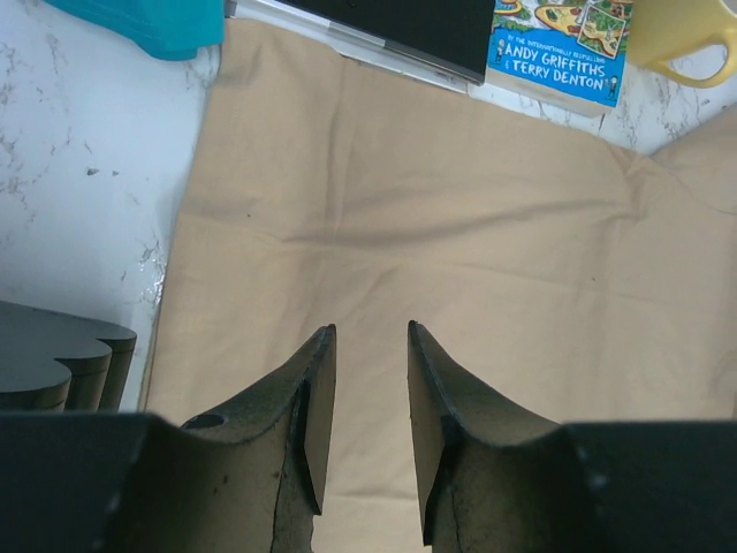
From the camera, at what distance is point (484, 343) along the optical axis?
39.8 centimetres

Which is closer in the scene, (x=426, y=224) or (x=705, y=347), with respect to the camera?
(x=426, y=224)

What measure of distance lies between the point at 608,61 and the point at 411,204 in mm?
220

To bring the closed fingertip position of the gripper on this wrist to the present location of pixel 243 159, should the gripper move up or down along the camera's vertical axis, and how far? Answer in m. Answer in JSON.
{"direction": "up", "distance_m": 0.108}

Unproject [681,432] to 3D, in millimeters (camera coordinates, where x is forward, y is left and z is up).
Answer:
(33, -23, -11)

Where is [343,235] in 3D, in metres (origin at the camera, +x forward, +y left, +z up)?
(0.362, 0.025, 0.034)

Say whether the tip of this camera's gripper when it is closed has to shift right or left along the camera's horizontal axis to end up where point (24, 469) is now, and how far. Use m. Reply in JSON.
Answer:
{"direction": "left", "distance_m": 0.023}

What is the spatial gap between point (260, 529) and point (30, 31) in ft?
1.238

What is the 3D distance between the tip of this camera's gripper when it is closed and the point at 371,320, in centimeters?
22.1

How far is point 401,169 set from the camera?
1.227ft

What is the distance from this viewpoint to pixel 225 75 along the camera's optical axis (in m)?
0.334

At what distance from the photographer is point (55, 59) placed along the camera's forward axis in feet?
0.999

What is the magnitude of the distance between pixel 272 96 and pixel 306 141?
1.65 inches

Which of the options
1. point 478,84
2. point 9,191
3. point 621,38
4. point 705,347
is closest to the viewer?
point 9,191

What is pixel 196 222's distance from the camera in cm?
33.1

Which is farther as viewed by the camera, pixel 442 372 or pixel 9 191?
pixel 9 191

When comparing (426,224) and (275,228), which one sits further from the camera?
(426,224)

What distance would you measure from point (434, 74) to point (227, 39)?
0.162 m

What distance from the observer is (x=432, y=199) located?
0.382 meters

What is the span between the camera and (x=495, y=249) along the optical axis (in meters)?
0.399

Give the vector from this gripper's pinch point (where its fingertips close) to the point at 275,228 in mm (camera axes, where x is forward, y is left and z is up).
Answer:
(197, 75, 57)

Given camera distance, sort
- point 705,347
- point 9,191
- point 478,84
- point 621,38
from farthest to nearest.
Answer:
point 705,347 → point 621,38 → point 478,84 → point 9,191

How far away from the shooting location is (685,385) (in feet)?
1.509

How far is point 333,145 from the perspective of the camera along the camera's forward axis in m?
0.358

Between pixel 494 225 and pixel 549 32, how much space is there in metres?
0.171

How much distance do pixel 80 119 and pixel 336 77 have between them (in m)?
0.187

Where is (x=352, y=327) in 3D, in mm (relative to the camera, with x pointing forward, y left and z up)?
(366, 18, -40)
